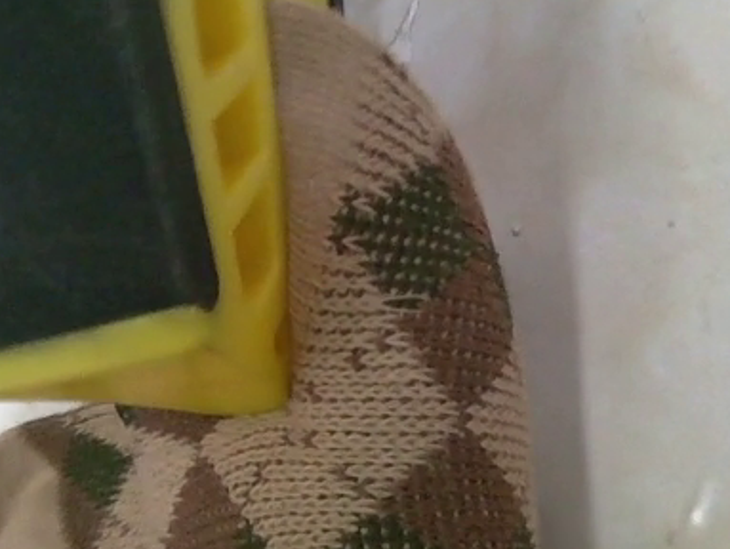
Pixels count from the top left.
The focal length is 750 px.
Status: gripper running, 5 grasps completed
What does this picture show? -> It shows a knitted piece, probably a sock, in tan, brown and green, with a yellow-framed gripper finger against it.
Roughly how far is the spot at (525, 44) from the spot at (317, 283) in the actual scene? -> 0.065m.
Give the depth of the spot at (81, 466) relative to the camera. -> 0.138m.
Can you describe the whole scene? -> A knitted fabric item with tan, brown and green patches lies on a pale, slightly marked surface. A yellow frame with slanted openings and a dark panel comes in from the left and covers part of the fabric.
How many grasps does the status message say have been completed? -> It says 5 grasps have been completed.
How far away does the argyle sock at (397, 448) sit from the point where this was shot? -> 0.081m.
